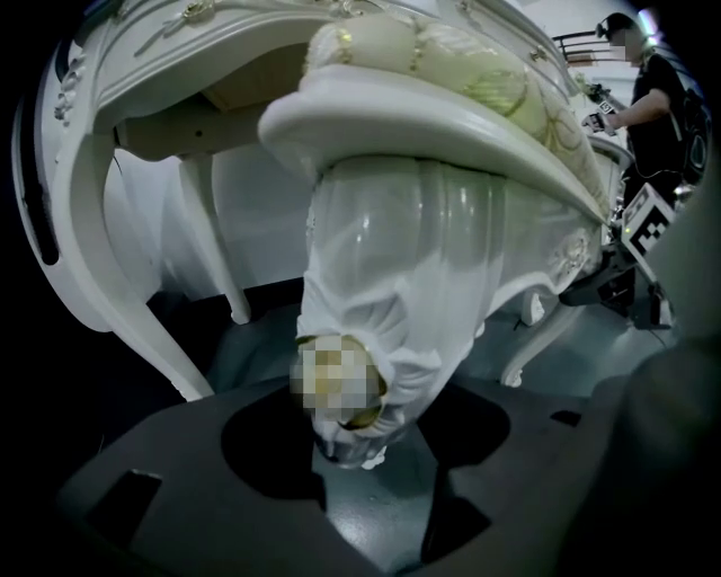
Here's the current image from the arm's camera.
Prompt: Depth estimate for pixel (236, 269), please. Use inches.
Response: Approximately 20.7in.

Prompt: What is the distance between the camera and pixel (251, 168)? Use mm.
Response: 401mm.

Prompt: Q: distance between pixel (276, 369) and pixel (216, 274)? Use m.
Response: Straight line: 0.392m.

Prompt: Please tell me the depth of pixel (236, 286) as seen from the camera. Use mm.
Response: It's 521mm away.

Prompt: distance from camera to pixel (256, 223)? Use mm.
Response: Around 492mm.

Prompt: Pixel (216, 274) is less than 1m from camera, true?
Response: yes

